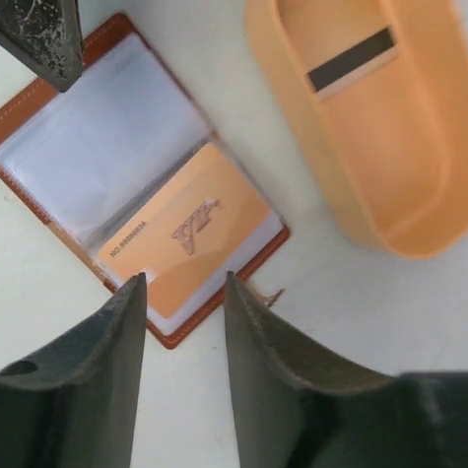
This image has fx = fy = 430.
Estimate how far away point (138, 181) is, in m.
0.22
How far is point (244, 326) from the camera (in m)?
0.10
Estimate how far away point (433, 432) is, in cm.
3.0
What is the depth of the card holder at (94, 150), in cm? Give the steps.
Real size: about 10.0 cm
Opposite edges: (66, 246), (206, 121)
Apparent size = sqrt((206 - 66)^2 + (246 - 121)^2) = 188 px
Distance from the camera = focal length * real size / apparent size = 430 * 10.0 / 188 = 22.9 cm
